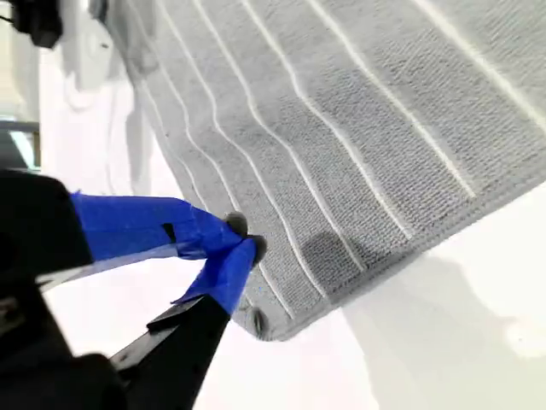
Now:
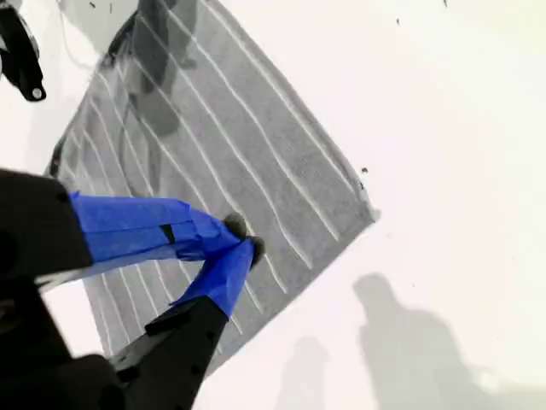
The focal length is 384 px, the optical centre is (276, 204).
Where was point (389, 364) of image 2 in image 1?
out of view
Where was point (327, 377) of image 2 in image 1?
out of view
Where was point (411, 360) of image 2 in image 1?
out of view
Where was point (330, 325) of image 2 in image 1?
out of view
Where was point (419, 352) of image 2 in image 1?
out of view
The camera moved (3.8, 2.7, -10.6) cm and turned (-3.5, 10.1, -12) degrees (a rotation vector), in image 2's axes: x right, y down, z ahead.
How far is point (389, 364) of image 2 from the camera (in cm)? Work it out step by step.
Match in image 1: out of view, so can't triangulate
Estimated depth ≈ 17.7 cm
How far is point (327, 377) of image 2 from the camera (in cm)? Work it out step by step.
Match in image 1: out of view, so can't triangulate
Estimated depth ≈ 19.8 cm
